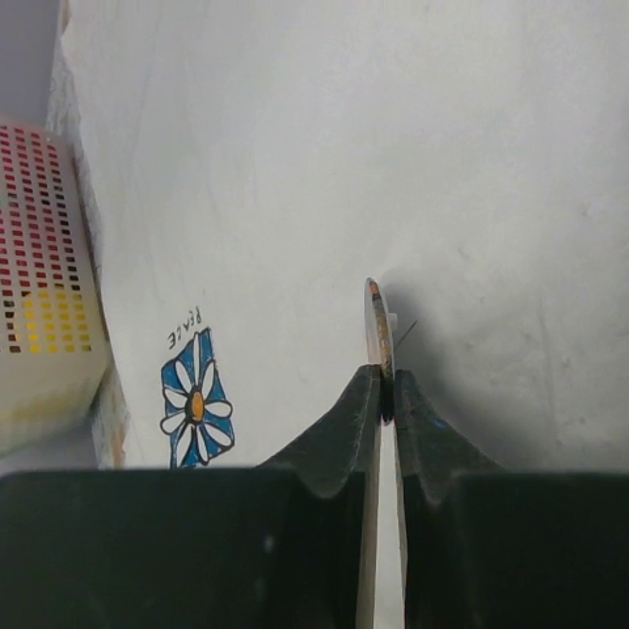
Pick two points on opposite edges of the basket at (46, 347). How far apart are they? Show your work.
Actual size ≈ 31.7 cm
Edge pixels: (47, 133), (47, 435)
Apparent size = 435 - 133 = 302 px
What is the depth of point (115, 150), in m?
0.398
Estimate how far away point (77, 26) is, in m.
0.472
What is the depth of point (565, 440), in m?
0.120
